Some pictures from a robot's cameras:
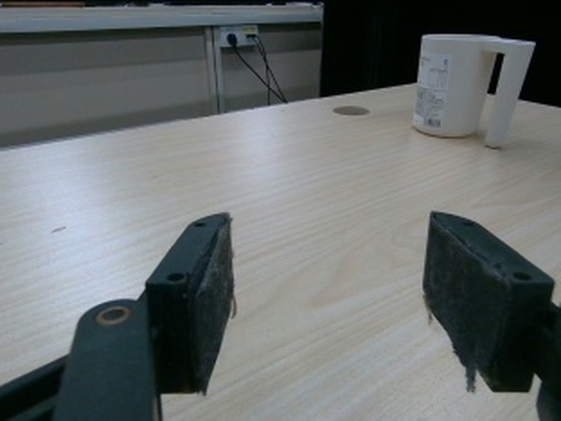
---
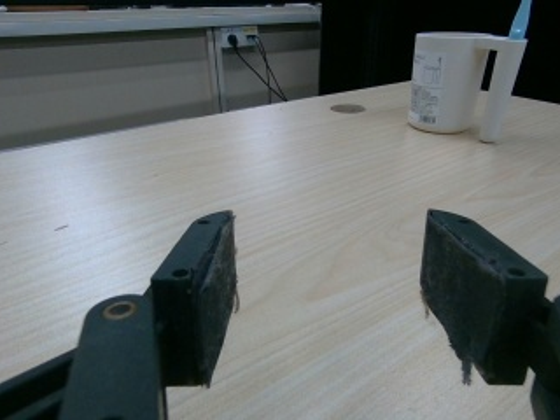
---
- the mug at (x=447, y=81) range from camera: 0.374 m
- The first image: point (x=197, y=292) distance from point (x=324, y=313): 0.121 m
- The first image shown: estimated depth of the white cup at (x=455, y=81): 0.376 m
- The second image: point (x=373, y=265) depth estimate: 0.211 m
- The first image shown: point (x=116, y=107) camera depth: 1.473 m
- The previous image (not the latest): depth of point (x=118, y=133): 0.429 m
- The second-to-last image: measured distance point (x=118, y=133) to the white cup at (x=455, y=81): 0.355 m
